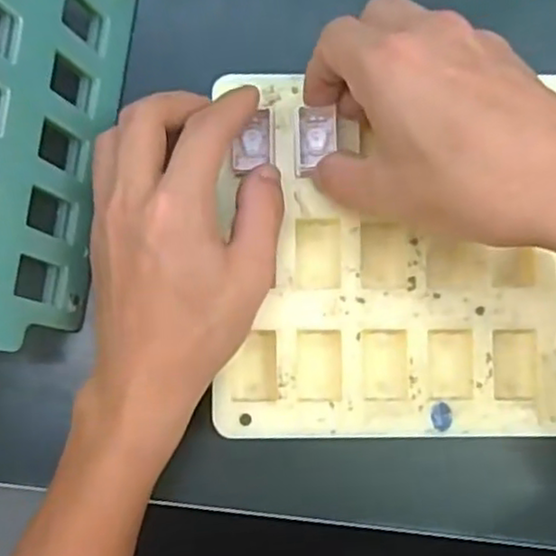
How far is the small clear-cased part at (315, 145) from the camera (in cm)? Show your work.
Edges: (311, 106), (309, 176)
Actual size ≈ 3.4 cm
Apparent size = sqrt((311 - 309)^2 + (176 - 106)^2) = 70 px
Focal length ≈ 680 px
Distance = focal length * actual size / apparent size = 680 * 3.4 / 70 = 33.0 cm
